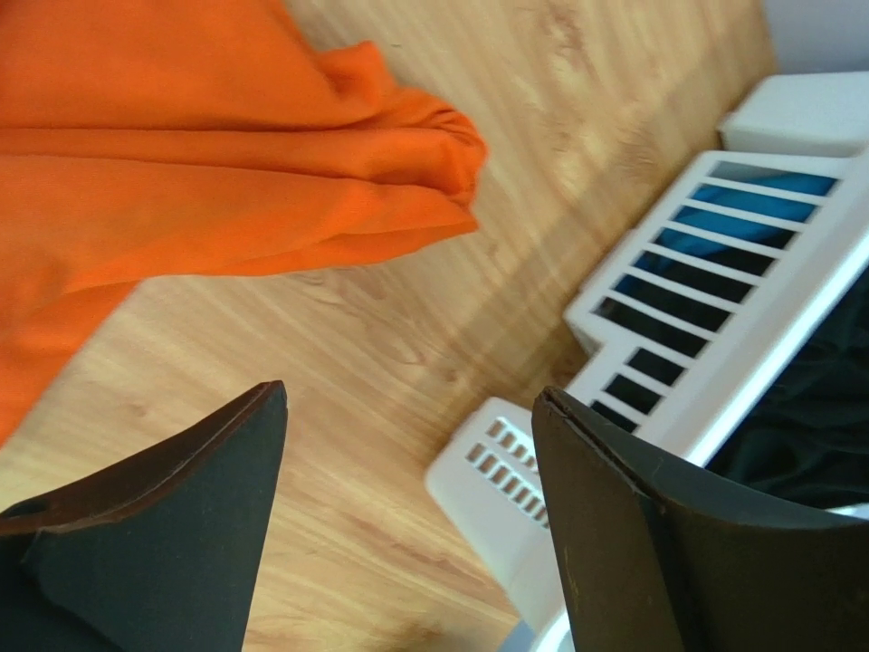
What is the forward (approach-axis) distance from the jaw tips to the cloth @ (x=97, y=143)? [mm]
Answer: 86 millimeters
Determine the left-right offset of the cloth @ (x=97, y=143) from the fingertips. [mm]
Answer: 103 millimeters left
